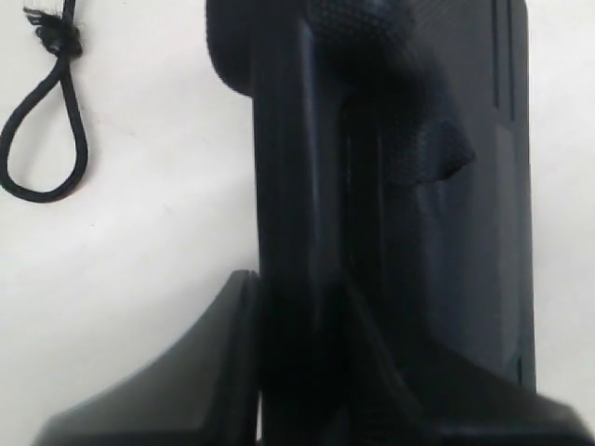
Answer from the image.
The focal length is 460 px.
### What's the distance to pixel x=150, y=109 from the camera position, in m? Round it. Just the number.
0.31

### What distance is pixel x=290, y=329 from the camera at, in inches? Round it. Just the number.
4

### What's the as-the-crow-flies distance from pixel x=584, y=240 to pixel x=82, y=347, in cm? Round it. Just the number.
34

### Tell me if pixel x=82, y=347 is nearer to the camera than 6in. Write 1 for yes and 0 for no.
0

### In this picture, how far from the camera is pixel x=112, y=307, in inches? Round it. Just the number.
12

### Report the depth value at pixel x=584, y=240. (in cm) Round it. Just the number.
30

